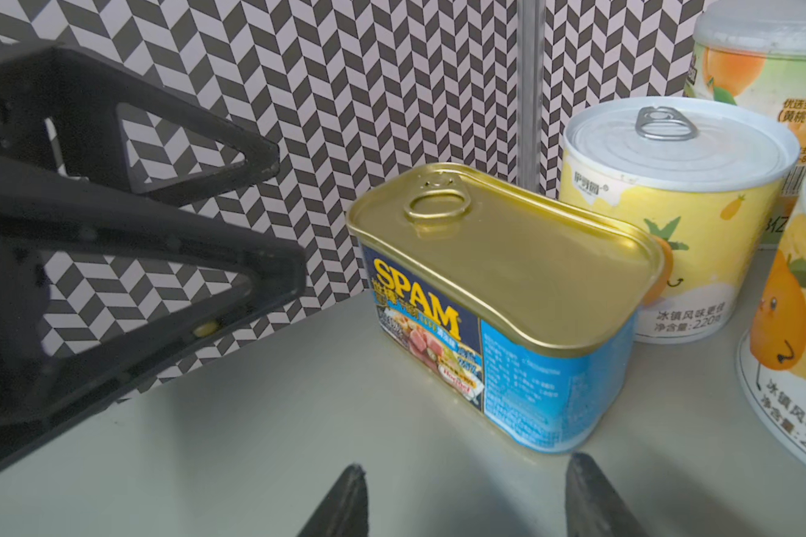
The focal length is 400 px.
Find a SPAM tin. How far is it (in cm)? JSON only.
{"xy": [511, 280], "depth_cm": 11.7}
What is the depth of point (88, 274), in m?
0.461
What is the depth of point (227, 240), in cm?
10.2
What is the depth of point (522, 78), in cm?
71.2
